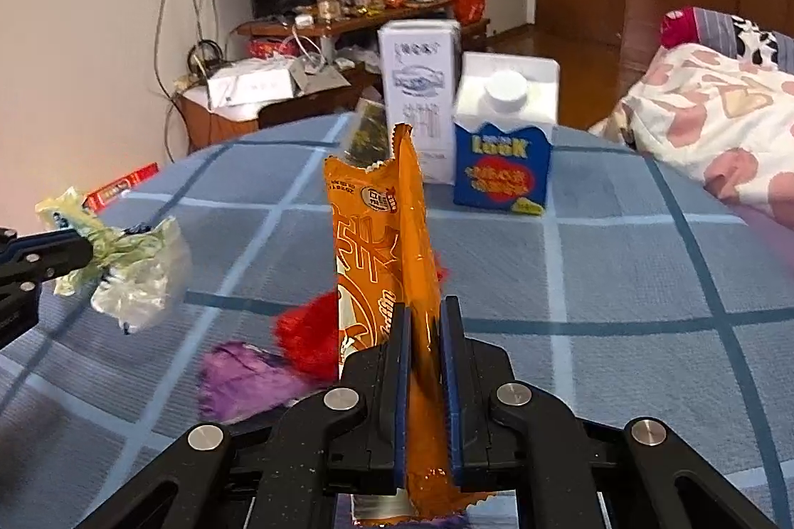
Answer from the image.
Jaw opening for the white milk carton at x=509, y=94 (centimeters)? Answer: Around 6.9 centimeters across.
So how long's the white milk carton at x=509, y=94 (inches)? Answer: It comes to about 4.5 inches.
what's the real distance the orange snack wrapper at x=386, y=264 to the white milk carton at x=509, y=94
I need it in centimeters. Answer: That's roughly 18.8 centimeters.
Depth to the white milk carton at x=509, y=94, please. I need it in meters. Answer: Depth: 0.286 meters.
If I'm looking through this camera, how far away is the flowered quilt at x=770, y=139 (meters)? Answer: Approximately 0.521 meters.
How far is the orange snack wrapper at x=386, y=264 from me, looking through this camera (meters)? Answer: Approximately 0.139 meters.
